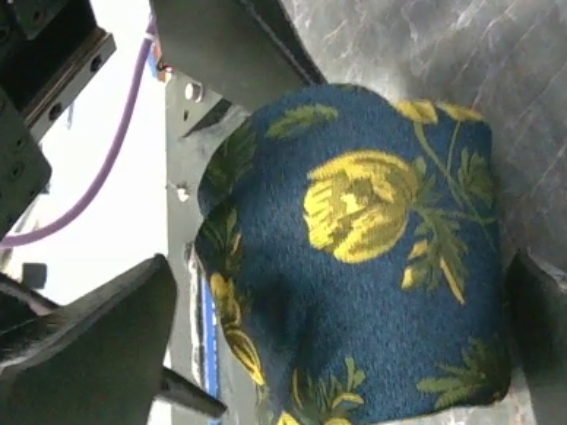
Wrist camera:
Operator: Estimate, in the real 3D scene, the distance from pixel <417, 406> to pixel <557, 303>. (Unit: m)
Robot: 0.033
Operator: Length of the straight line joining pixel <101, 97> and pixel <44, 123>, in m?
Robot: 0.390
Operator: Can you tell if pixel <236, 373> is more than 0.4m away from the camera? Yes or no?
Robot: No.
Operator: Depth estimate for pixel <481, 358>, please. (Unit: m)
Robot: 0.113
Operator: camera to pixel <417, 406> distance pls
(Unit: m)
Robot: 0.109
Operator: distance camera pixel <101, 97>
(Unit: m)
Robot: 0.560
